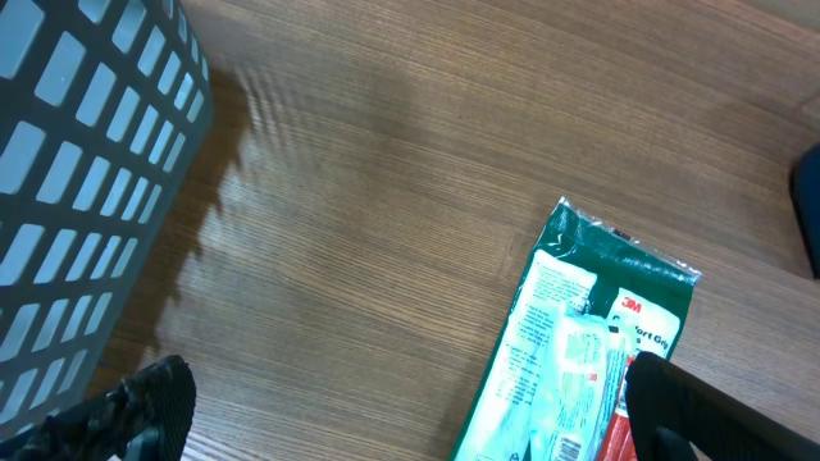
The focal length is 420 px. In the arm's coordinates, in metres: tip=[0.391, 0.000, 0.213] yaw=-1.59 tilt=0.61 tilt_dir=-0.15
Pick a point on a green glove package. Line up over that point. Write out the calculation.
Green glove package: at (598, 309)
Spot straight below the gripper: (381, 318)
Gap right in the image ≈ 0.165 m
Gap up in the image ≈ 0.008 m
Image right, in the arm's axes = (cos(yaw), sin(yaw)) = (cos(-1.59), sin(-1.59)) = (-0.019, -1.000)
Image up, in the arm's axes = (-sin(yaw), cos(yaw)) = (1.000, -0.019)
Move = gap right × image right + gap up × image up = 0.165 × (-0.019, -1.000) + 0.008 × (1.000, -0.019) = (0.005, -0.165) m
Target = tip + move = (0.391, 0.000) + (0.005, -0.165) = (0.396, -0.165) m
Distance to move = √(0.005² + (-0.165)²) = 0.165 m
Lined up before the move (within 0.02 m)? 0.165 ≥ 0.02, so no
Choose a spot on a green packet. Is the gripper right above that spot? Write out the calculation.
Green packet: at (593, 274)
Spot straight below the gripper: (381, 318)
Gap right in the image ≈ 0.163 m
Gap up in the image ≈ 0.034 m
Image right, in the arm's axes = (cos(yaw), sin(yaw)) = (cos(-1.59), sin(-1.59)) = (-0.019, -1.000)
Image up, in the arm's axes = (-sin(yaw), cos(yaw)) = (1.000, -0.019)
Move = gap right × image right + gap up × image up = 0.163 × (-0.019, -1.000) + 0.034 × (1.000, -0.019) = (0.031, -0.164) m
Target = tip + move = (0.391, 0.000) + (0.031, -0.164) = (0.422, -0.164) m
Distance to move = √(0.031² + (-0.164)²) = 0.167 m
Lined up (within 0.02 m)? 0.167 ≥ 0.02, so no
